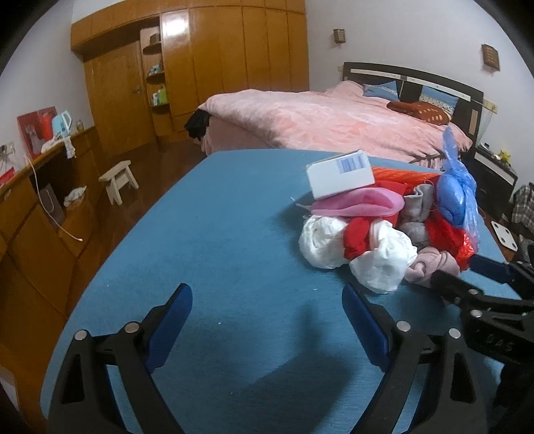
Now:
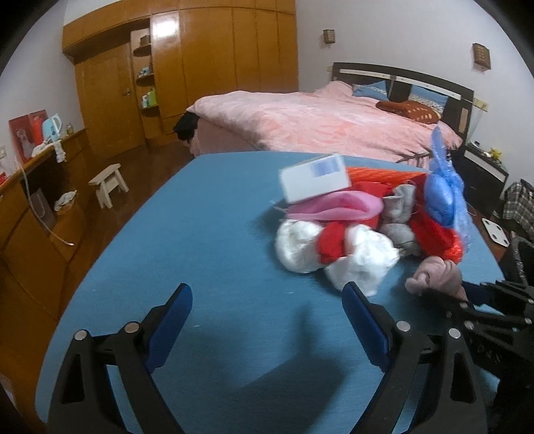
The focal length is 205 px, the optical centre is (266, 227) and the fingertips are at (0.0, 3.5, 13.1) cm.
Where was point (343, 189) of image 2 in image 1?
[367, 186]
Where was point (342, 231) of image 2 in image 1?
[367, 226]
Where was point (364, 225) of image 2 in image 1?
[387, 221]
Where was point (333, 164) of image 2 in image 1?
[359, 161]
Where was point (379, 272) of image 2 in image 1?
[402, 267]
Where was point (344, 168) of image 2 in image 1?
[369, 165]
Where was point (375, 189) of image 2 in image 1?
[395, 188]
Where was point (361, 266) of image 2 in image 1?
[386, 259]
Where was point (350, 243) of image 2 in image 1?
[375, 238]
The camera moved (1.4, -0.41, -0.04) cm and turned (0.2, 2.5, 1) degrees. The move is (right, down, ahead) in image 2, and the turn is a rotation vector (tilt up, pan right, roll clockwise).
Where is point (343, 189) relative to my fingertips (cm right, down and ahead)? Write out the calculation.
In image 1: (367, 186)
Lens distortion: too large to triangulate
Depth ≈ 16.1 cm
Right of the camera ≈ 6.4 cm
Down from the camera ≈ -3.2 cm
From the fingertips = (right, down, depth) - fingertips = (6.4, -3.2, 16.1) - (0.0, 3.5, 13.1) = (6.4, -6.7, 3.0) cm
If I closed now, would that point be between the fingertips? no
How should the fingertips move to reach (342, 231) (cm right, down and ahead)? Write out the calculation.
In image 1: (367, 226)
Lens distortion: too large to triangulate
Depth ≈ 15.6 cm
Right of the camera ≈ 6.0 cm
Down from the camera ≈ 0.3 cm
From the fingertips = (right, down, depth) - fingertips = (6.0, 0.3, 15.6) - (0.0, 3.5, 13.1) = (6.0, -3.2, 2.5) cm
If I closed now, would that point be between the fingertips? no
